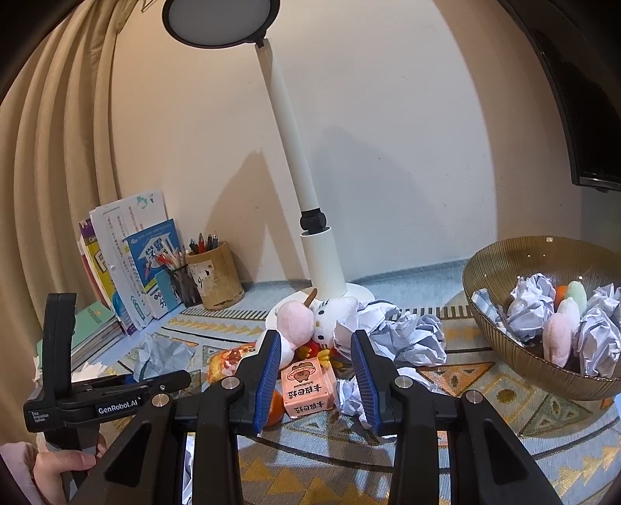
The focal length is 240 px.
| the point at (386,465) depth from viewpoint | 12.5 cm |
| larger camera distance the point at (133,314) or the point at (456,225) | the point at (133,314) |
| farther object (the point at (300,355) | the point at (229,317)) | the point at (229,317) |
| the point at (375,174) vs the point at (190,295) closest | the point at (375,174) |
| 3D distance between the point at (300,355) and the point at (229,317) | 21.7 cm |
